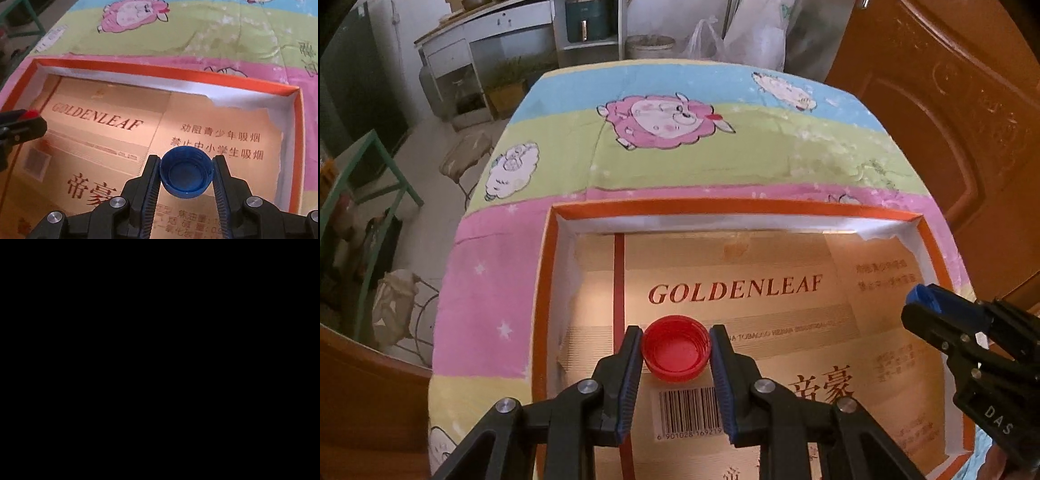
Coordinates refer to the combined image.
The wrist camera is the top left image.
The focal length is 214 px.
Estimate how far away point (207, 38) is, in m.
0.24
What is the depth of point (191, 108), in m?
0.19
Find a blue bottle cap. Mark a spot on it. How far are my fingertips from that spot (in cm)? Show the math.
Where the fingertips would meet: pixel (189, 164), depth ~ 12.9 cm
Blue bottle cap: pixel (187, 176), depth ~ 11.4 cm
Ahead = object depth - fingertip depth = 11.4 - 12.9 = -1.5 cm
Right of the fingertips ~ -0.1 cm
Down from the fingertips ~ 0.3 cm
Distance = sqrt(ahead**2 + right**2 + down**2) = sqrt((-1.5)**2 + (-0.1)**2 + 0.3**2) = 1.5 cm
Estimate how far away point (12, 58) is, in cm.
124.0
